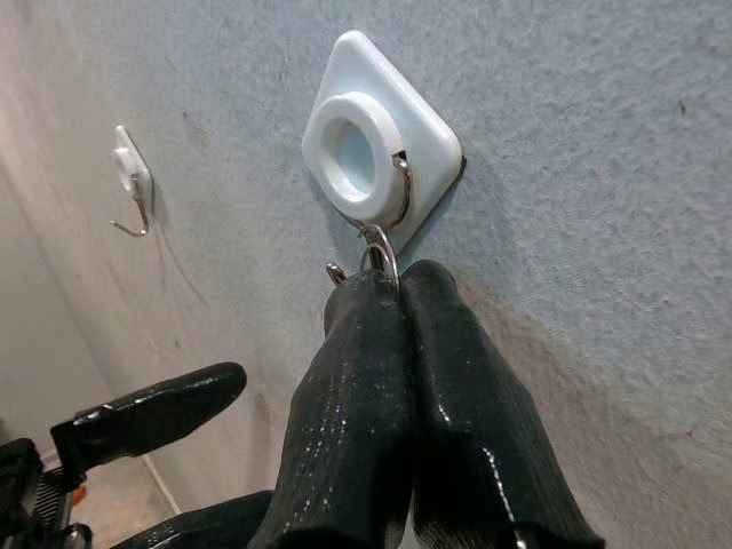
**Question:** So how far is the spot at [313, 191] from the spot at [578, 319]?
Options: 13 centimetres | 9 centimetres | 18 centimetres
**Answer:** 9 centimetres

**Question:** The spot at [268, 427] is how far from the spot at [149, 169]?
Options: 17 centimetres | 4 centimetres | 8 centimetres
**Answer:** 17 centimetres

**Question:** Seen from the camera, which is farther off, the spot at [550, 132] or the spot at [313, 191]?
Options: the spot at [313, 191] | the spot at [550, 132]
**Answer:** the spot at [313, 191]

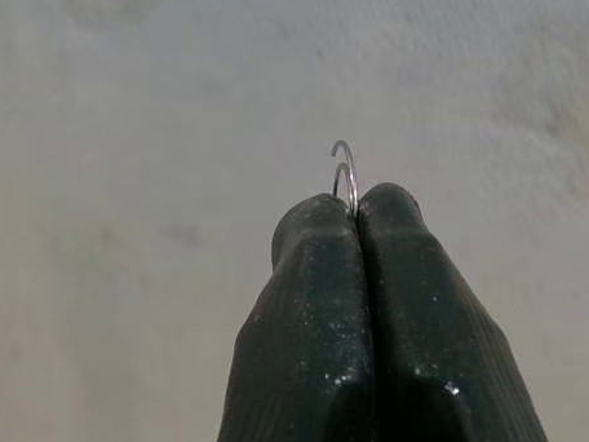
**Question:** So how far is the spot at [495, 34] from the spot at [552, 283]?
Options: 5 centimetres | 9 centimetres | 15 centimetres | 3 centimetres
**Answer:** 15 centimetres

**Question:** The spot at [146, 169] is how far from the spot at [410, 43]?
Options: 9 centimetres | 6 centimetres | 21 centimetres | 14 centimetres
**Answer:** 21 centimetres

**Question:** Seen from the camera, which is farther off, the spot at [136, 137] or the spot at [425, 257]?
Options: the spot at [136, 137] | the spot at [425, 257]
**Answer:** the spot at [136, 137]

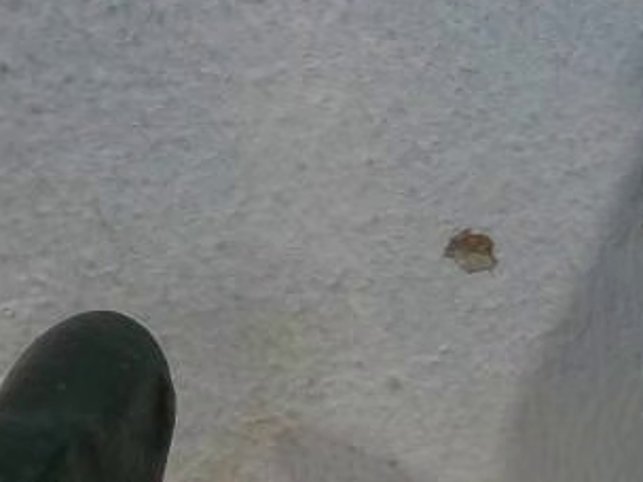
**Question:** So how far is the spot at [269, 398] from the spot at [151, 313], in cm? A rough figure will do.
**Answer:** 3 centimetres

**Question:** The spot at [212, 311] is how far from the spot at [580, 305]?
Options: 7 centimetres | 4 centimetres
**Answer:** 7 centimetres

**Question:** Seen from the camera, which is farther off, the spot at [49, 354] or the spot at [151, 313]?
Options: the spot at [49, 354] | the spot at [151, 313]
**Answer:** the spot at [151, 313]

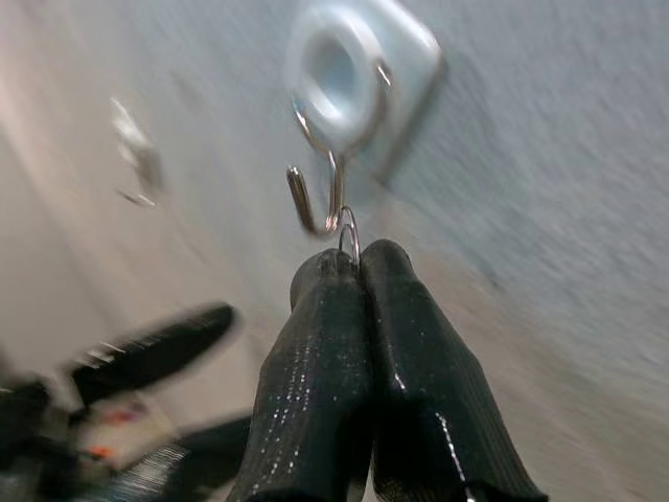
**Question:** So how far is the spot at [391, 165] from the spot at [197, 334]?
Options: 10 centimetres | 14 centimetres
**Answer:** 14 centimetres

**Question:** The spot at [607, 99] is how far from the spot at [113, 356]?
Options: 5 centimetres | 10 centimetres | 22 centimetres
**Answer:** 22 centimetres

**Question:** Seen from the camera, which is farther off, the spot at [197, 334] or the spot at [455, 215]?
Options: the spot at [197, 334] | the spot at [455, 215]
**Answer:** the spot at [197, 334]

